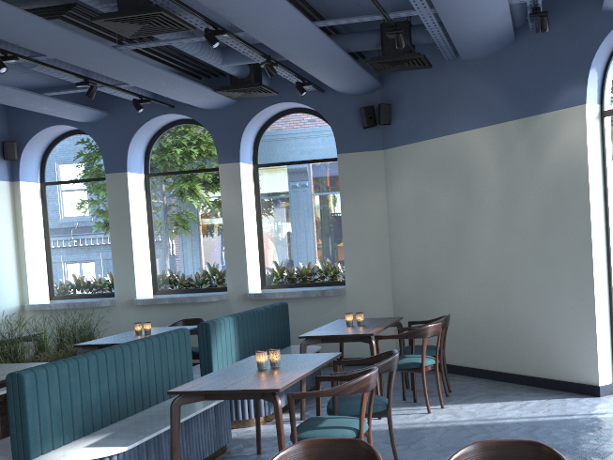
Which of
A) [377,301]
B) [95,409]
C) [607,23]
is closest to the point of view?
[95,409]

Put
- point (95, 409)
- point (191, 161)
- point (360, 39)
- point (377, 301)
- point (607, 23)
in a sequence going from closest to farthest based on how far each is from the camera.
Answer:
point (95, 409), point (607, 23), point (360, 39), point (377, 301), point (191, 161)

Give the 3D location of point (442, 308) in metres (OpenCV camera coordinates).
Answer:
(1.56, 0.90, 9.43)

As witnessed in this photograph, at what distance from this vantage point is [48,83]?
11.4 metres

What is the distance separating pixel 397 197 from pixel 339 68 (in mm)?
1972

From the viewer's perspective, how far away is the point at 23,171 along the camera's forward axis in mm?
11913

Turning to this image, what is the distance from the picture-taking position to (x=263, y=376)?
205 inches

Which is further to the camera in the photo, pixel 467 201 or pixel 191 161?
pixel 191 161

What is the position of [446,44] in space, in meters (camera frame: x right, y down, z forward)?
(1.41, -1.86, 8.41)

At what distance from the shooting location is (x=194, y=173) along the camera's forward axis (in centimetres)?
1160

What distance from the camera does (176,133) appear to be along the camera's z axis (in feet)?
38.4

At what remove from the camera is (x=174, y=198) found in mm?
11705

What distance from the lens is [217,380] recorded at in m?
5.19

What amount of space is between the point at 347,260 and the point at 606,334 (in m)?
3.81

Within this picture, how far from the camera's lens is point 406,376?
857 cm

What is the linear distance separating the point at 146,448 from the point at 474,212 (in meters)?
4.88

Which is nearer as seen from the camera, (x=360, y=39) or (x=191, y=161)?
(x=360, y=39)

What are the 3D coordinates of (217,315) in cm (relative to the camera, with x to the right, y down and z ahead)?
(-116, 113, 1100)

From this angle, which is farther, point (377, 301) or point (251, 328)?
point (377, 301)

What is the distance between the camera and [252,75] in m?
10.1

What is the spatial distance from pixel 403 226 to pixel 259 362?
4.85m

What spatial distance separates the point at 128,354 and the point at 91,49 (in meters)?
3.14

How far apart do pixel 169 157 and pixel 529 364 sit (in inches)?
233
